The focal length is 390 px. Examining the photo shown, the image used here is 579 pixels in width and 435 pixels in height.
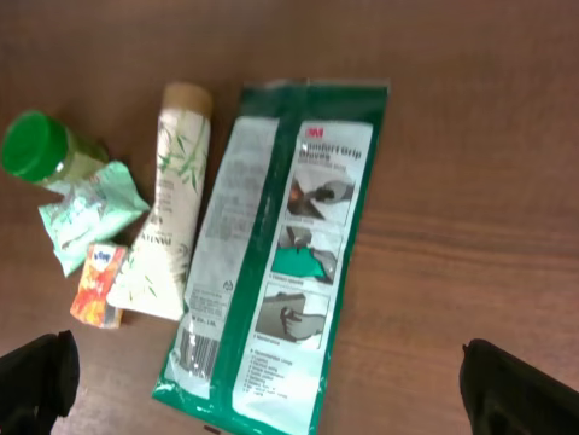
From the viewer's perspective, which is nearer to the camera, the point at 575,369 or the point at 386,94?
the point at 575,369

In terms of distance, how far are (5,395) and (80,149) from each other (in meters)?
0.36

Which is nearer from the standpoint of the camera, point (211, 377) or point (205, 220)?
point (211, 377)

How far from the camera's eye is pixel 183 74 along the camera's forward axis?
42.8 centimetres

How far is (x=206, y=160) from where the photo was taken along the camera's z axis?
1.258 ft

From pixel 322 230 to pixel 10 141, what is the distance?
321 mm

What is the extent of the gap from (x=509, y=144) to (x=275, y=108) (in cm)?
19.2

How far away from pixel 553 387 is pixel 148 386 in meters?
0.34

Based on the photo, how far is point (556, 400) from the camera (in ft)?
0.23

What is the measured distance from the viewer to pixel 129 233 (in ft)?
1.27

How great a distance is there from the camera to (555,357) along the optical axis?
0.834ft

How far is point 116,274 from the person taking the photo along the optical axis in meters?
0.35

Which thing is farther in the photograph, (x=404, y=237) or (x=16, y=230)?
(x=16, y=230)

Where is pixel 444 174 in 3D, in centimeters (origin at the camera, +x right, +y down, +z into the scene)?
(11.7, -3.3, 30.7)

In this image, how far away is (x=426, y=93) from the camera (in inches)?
12.99

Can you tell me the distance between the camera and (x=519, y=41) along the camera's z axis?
1.041 ft

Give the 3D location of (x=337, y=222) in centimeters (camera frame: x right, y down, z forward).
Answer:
(3.7, 0.4, 31.2)

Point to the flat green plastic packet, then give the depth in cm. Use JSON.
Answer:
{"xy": [287, 242], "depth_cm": 31.7}
